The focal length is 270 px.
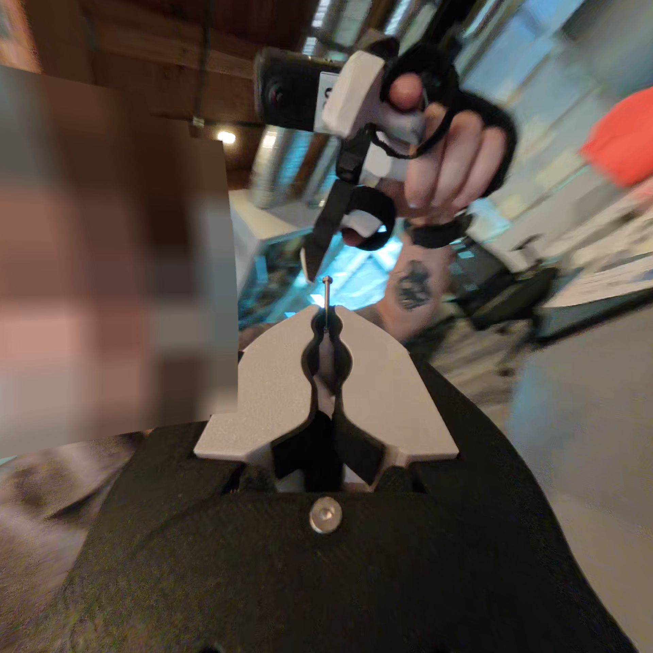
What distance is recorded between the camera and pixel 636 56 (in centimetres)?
210.0

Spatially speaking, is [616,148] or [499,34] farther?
[499,34]

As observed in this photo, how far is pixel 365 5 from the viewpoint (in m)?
2.051

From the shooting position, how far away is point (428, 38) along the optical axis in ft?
10.182

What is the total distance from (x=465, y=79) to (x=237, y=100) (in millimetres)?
3376

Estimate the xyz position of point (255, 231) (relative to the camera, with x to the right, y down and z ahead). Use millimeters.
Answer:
(-779, -1040, 2997)

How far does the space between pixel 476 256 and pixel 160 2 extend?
2.746m

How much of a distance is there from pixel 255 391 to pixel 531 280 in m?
2.261

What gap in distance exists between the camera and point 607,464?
0.232m

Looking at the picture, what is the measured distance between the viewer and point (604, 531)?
0.638 ft

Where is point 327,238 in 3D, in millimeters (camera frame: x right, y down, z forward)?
(0, -59, 185)

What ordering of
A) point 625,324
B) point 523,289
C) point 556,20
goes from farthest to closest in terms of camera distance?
1. point 556,20
2. point 523,289
3. point 625,324

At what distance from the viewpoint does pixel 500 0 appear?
286.2 cm

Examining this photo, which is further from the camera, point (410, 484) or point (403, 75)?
point (403, 75)

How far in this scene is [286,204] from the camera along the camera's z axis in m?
3.597

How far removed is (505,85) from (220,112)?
3729 millimetres

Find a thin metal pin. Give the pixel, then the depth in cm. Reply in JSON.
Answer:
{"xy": [327, 297], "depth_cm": 13.9}

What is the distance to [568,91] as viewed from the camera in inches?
131.06
